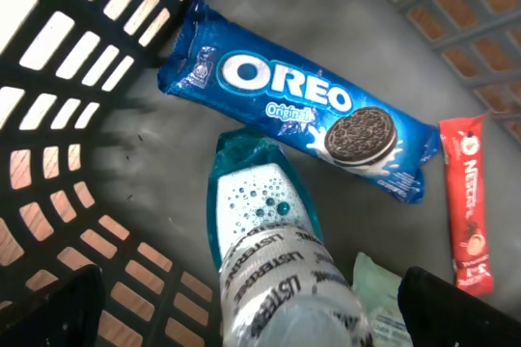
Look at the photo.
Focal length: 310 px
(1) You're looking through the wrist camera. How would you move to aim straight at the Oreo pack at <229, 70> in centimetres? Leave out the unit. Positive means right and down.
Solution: (-1.2, -4.4)
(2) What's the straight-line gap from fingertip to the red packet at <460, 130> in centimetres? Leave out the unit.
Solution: 22.1
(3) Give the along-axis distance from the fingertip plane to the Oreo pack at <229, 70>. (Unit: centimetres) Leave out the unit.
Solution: 13.0
